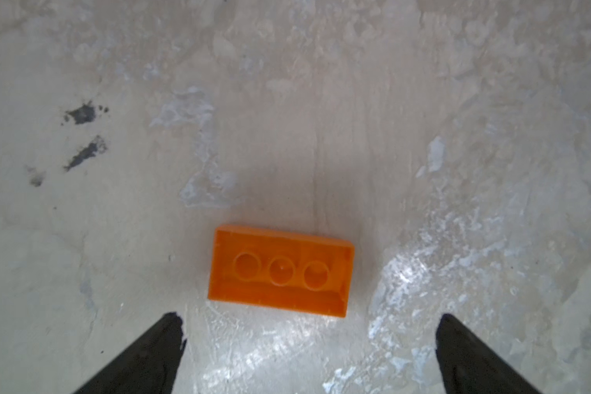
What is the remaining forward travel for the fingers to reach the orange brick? 1.2 inches
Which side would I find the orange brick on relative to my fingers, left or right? Left
